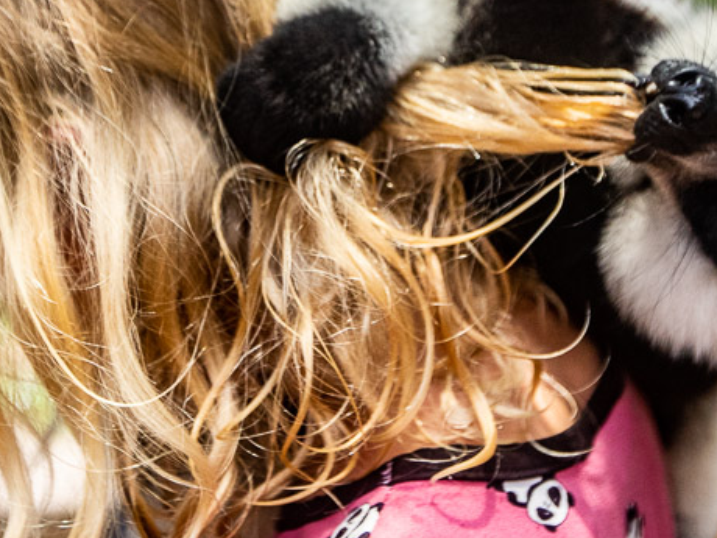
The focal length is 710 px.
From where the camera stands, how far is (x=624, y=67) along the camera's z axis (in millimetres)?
481

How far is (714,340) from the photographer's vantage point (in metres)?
0.46

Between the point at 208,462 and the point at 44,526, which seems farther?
the point at 44,526

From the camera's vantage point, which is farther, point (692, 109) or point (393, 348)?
point (393, 348)

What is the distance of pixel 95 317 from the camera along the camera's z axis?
48 cm

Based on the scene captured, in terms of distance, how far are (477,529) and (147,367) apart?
0.24 meters

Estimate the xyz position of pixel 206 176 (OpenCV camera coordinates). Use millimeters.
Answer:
(-105, -64, 486)

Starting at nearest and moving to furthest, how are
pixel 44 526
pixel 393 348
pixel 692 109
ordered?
pixel 692 109 < pixel 393 348 < pixel 44 526

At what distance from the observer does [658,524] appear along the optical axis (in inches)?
21.5

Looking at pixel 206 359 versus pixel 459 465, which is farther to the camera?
pixel 206 359

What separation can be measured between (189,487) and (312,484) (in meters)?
0.11

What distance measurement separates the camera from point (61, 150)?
1.55 ft

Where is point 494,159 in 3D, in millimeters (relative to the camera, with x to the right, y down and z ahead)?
(90, -73, 471)

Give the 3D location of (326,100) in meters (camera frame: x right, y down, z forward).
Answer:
(-0.02, -0.10, 0.43)

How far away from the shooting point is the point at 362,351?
0.47m

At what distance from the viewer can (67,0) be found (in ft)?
1.47

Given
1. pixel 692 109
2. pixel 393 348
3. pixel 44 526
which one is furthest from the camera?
pixel 44 526

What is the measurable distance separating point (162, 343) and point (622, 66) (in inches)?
14.5

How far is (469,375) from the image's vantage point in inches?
18.3

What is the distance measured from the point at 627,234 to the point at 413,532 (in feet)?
0.74

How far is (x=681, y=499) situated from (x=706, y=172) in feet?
1.10

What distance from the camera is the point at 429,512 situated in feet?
1.35

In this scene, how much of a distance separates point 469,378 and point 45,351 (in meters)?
0.28
